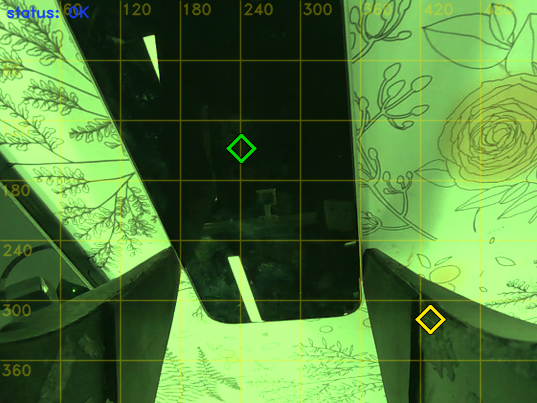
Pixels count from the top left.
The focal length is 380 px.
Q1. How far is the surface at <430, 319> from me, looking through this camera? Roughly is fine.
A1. The depth is 8 cm.

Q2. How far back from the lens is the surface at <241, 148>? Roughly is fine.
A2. Close to 12 cm.

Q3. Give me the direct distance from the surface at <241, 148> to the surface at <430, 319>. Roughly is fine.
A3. ~7 cm

